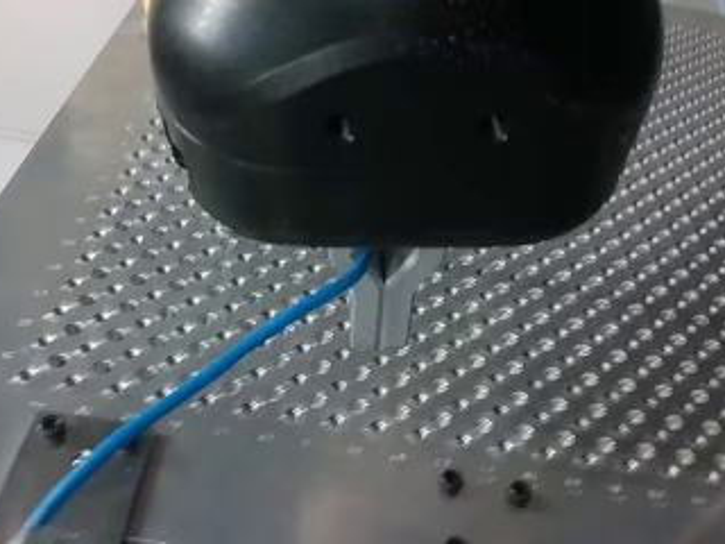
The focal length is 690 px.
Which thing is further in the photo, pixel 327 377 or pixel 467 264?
pixel 467 264

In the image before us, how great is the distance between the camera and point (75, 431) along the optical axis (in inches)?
11.10

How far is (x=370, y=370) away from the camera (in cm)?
34.3

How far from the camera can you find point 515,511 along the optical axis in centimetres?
30.1

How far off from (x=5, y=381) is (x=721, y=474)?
336 mm

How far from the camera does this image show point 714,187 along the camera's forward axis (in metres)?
0.54

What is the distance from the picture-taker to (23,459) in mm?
269

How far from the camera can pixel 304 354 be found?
34.2cm

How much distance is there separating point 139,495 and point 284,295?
0.438ft

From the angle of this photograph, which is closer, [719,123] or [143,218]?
[143,218]

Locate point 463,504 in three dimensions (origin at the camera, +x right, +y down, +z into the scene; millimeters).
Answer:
(43, 100, 298)

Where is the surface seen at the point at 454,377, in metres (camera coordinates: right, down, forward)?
(0.046, 0.054, 0.350)

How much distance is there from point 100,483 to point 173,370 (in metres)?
0.07

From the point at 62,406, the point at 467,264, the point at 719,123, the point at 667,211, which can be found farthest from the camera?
the point at 719,123

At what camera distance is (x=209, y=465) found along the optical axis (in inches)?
11.30

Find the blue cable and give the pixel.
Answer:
(214,368)

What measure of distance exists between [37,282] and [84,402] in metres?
0.08

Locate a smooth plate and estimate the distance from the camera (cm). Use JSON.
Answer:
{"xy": [82, 499], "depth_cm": 26.2}

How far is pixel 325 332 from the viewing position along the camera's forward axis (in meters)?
0.36
